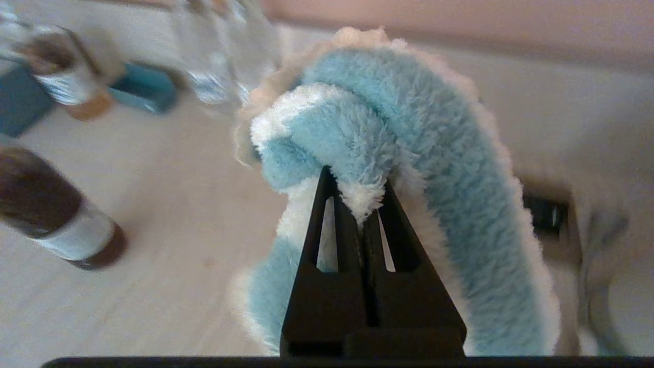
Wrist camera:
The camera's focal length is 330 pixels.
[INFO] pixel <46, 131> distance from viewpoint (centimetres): 55.5
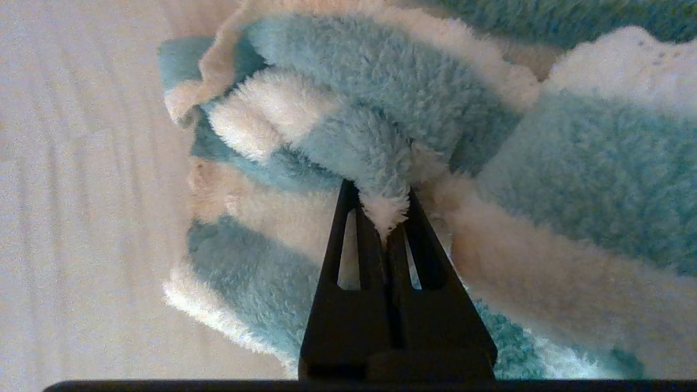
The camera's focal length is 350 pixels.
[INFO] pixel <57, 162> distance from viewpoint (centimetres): 18.1
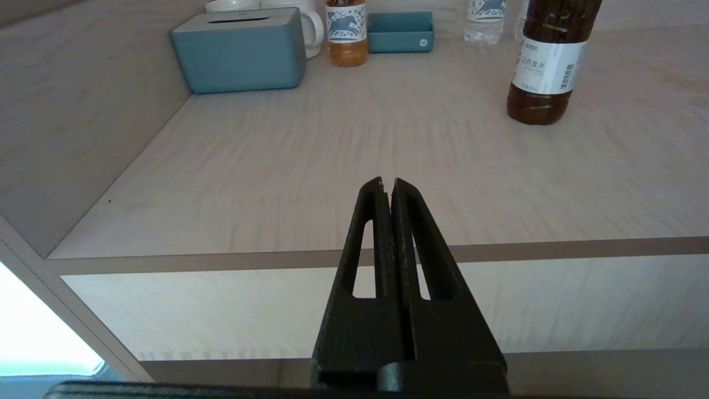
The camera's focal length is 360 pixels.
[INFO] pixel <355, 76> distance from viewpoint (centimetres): 55.3
